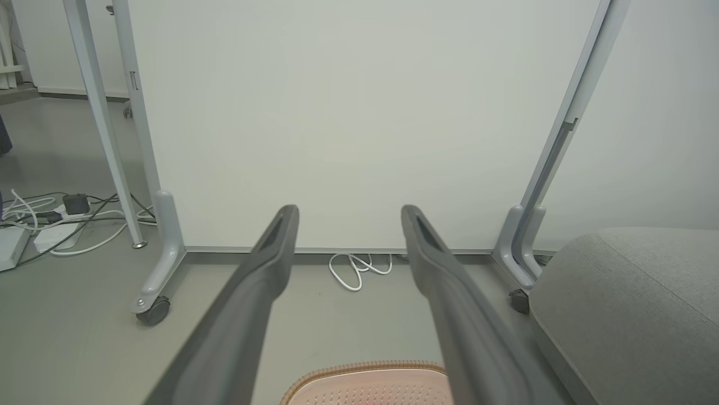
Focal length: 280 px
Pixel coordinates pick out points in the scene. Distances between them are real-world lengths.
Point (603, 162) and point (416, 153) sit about 559 mm from each other.
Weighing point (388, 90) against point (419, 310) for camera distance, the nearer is point (388, 90).
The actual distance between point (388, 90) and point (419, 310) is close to 563 mm.
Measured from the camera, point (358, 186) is 709 mm away.
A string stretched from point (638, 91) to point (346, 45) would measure 751 mm.
